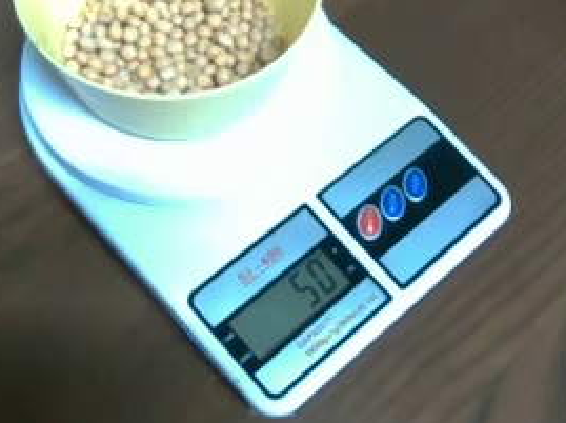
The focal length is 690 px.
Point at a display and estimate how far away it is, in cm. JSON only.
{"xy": [312, 285], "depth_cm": 28.2}
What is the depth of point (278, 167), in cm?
29.5
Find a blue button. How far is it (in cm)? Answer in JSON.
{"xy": [415, 179], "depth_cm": 30.2}
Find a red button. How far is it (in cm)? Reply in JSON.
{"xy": [369, 215], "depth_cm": 29.5}
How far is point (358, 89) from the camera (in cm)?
31.5
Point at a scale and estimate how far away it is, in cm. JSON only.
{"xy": [293, 222], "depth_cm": 28.9}
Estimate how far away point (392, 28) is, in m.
0.361
